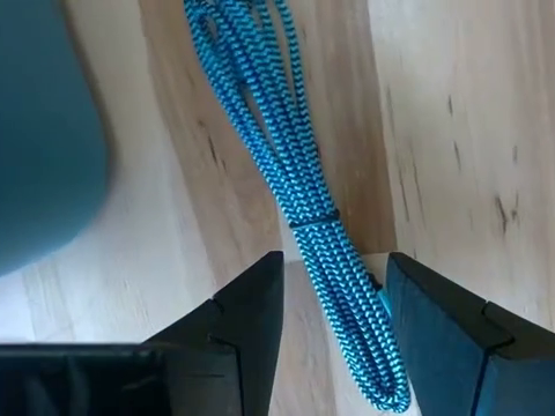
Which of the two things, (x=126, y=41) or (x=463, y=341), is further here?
(x=126, y=41)

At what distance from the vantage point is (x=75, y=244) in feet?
0.568

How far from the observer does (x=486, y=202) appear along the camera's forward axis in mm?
127

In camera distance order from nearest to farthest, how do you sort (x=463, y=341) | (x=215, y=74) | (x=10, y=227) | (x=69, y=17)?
(x=463, y=341) < (x=10, y=227) < (x=215, y=74) < (x=69, y=17)

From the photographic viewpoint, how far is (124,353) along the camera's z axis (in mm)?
36

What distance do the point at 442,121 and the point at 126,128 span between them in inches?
4.92

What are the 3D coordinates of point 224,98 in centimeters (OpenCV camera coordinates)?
(-1.9, -4.0, 14.0)

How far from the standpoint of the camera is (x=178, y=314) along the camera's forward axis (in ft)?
0.535

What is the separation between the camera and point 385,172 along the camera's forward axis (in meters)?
0.135

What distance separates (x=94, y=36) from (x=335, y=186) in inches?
4.66

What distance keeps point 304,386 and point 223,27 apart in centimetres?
14.1

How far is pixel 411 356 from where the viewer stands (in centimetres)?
8.6

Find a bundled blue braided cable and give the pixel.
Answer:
(300, 184)

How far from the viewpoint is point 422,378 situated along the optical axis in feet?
0.264

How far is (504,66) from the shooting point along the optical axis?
12.2 centimetres

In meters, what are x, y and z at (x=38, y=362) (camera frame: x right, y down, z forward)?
(-0.022, 0.014, 0.035)

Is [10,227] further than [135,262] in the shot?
No
